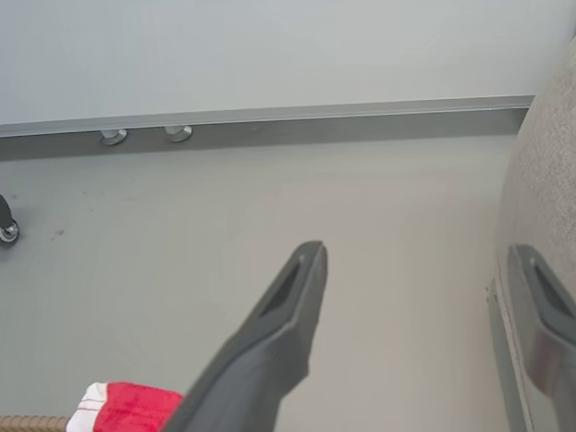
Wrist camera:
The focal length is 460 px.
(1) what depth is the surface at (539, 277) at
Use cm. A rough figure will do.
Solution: 9
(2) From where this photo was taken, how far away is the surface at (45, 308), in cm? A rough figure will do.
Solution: 59
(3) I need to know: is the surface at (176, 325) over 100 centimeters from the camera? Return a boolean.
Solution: False
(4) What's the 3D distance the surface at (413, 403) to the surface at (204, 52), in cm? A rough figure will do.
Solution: 46
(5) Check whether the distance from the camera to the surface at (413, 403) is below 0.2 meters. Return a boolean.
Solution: False
